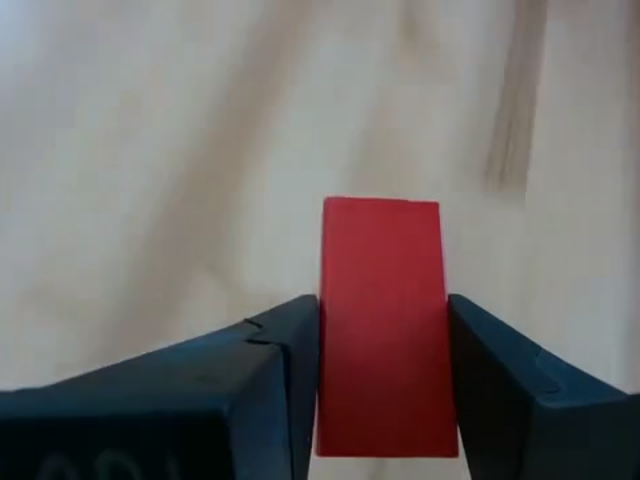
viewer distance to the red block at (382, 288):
10.4 cm.
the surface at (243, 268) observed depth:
18.3 cm.
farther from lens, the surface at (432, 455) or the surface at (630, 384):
The surface at (630, 384).
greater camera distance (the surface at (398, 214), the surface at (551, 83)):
The surface at (551, 83).
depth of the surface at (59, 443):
3.6 cm.
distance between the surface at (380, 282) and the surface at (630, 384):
13.1 cm.
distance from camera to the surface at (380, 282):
10.5 cm.
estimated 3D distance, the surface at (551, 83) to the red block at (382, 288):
18.8 cm.
